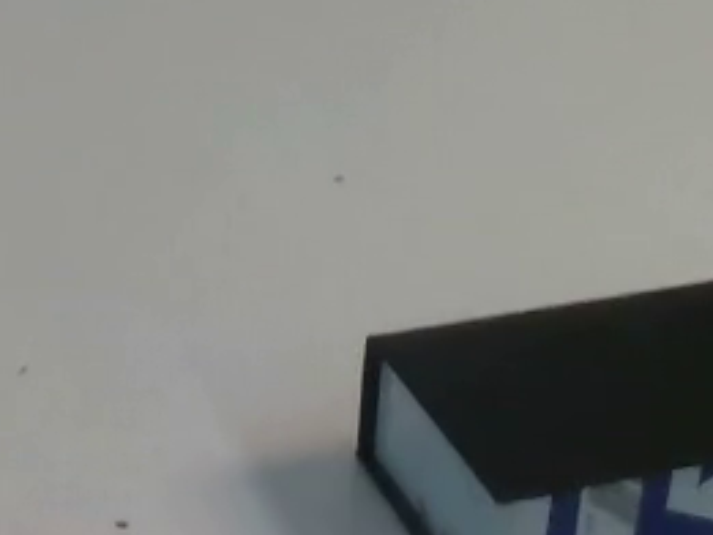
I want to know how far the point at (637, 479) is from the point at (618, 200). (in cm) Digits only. 18.4
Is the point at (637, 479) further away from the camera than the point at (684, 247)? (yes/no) No
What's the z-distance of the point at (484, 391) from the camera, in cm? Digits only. 36.6
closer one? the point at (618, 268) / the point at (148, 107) point at (618, 268)
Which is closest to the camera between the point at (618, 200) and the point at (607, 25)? point at (618, 200)
